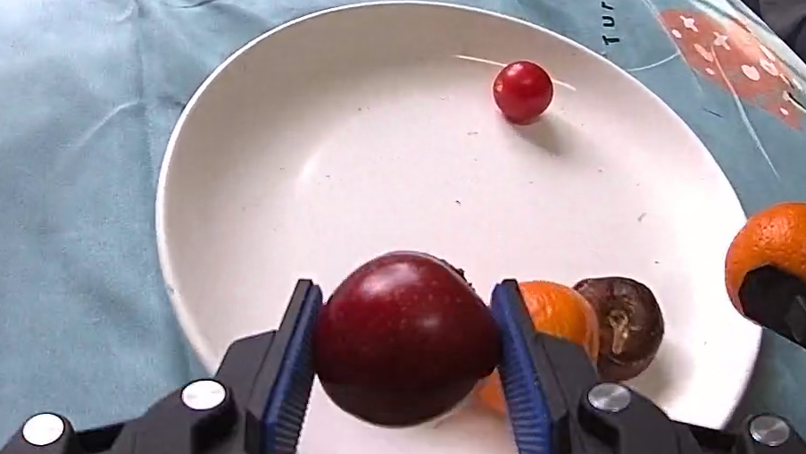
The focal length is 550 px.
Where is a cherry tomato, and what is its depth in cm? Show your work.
Pixel: (523, 91)
Endpoints: (500, 69), (544, 113)
Size in pixels = √((544 - 500)² + (113 - 69)²) = 62 px
Physical size ≈ 3.1 cm
Depth = focal length × physical size / size in pixels = 550 × 3.1 / 62 = 27.5 cm
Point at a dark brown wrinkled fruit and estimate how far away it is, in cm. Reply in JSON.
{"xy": [624, 323], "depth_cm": 18.3}
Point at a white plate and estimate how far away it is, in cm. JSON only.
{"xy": [316, 158], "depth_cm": 23.6}
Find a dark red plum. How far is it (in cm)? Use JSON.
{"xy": [405, 337], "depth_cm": 9.9}
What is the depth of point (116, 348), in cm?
16.4
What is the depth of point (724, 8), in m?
0.42
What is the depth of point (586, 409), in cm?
7.5
